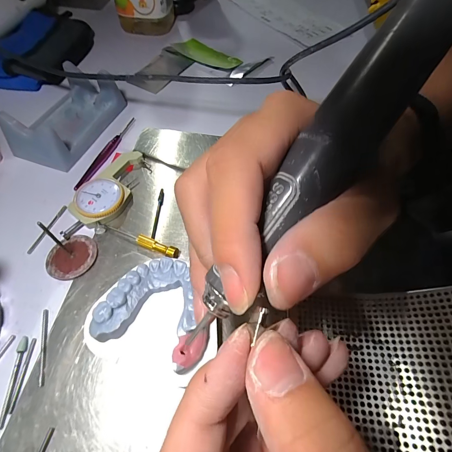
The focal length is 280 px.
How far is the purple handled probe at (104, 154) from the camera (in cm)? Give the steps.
Opposite edges: (134, 118), (75, 191)
Real span across the line of sight ≈ 8.8 cm
Span in pixels = √((134 - 75)² + (191 - 118)²) = 94 px
Depth = focal length × real span / span in pixels = 280 × 8.8 / 94 = 26.2 cm
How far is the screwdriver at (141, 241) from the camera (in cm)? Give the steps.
Opposite edges: (103, 226), (179, 255)
Real span across the line of sight ≈ 6.1 cm
Span in pixels = √((179 - 103)² + (255 - 226)²) = 81 px
Depth = focal length × real span / span in pixels = 280 × 6.1 / 81 = 21.1 cm
